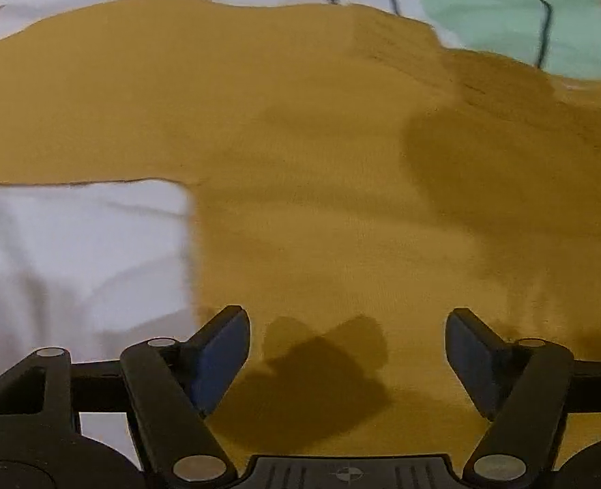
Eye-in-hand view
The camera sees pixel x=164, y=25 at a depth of 25 cm.
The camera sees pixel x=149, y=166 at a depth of 20 cm.
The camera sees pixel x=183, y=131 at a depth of 21 cm.
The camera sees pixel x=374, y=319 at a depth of 17 cm.
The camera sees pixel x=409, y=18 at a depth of 30 cm.
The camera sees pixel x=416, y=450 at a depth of 15 cm.
